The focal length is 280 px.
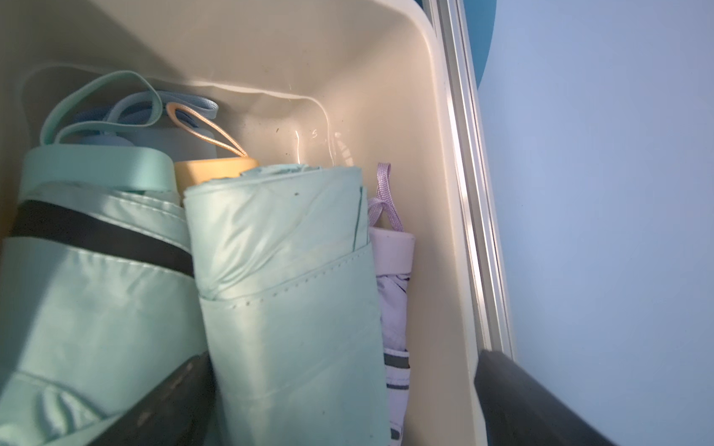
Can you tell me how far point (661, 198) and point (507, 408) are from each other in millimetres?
255

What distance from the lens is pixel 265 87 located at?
7.35 inches

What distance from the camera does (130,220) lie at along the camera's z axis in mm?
93

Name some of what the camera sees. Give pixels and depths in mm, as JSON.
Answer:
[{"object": "mint-green umbrella", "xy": [288, 289], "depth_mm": 86}]

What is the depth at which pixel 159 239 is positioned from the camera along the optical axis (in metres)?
0.097

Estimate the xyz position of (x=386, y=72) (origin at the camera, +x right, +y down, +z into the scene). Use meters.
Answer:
(0.019, -0.092, 0.183)

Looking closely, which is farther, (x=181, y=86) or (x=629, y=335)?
(x=629, y=335)

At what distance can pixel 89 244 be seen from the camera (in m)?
0.085

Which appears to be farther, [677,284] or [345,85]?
[677,284]

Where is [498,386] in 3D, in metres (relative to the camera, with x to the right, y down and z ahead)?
(0.042, 0.046, 0.089)

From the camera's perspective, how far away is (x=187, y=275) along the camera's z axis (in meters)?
0.099

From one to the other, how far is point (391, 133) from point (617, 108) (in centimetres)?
19.8

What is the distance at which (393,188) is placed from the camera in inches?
8.11

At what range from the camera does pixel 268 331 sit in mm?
83

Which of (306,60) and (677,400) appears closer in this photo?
(306,60)

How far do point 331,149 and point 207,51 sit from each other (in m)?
0.116

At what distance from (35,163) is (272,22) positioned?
110mm

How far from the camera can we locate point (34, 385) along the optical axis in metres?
0.069
